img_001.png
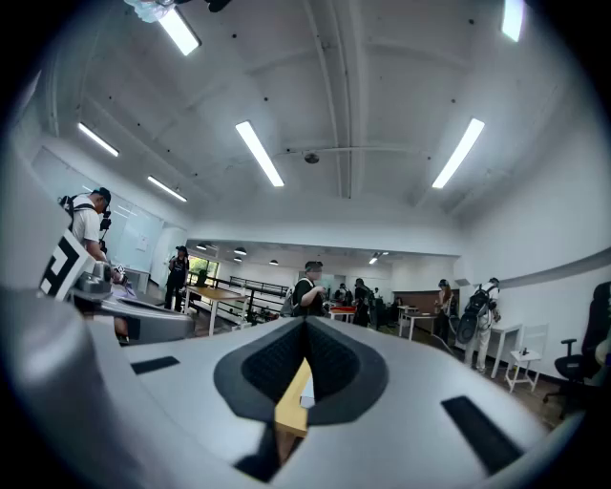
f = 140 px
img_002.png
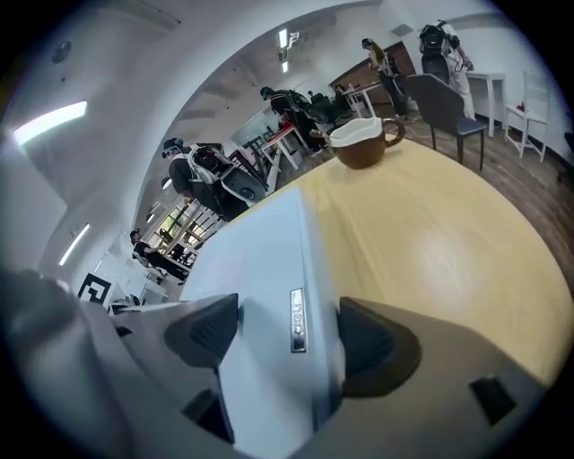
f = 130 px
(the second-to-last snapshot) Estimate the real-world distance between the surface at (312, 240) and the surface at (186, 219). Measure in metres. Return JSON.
{"answer_m": 4.88}
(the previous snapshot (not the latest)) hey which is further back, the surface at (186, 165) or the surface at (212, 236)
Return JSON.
{"answer": "surface at (212, 236)"}
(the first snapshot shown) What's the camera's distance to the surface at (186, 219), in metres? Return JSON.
{"answer_m": 4.45}
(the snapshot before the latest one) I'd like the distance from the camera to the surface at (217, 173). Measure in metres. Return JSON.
{"answer_m": 3.39}
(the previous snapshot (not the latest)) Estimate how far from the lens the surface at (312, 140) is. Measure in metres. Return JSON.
{"answer_m": 2.24}
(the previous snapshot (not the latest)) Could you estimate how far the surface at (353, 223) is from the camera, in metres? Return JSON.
{"answer_m": 3.23}
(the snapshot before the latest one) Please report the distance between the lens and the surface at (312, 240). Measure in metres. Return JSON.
{"answer_m": 3.32}
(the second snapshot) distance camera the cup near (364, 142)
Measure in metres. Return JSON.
{"answer_m": 0.18}
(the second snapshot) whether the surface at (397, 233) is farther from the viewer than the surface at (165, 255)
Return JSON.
{"answer": false}
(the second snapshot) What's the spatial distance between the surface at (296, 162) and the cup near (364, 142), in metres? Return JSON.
{"answer_m": 2.88}
